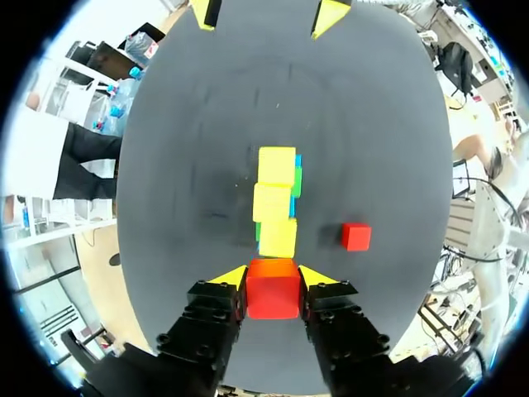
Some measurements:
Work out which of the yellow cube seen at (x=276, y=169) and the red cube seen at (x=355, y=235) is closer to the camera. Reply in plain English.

That's the yellow cube.

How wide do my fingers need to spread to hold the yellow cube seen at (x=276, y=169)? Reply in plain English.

roughly 3.1 centimeters

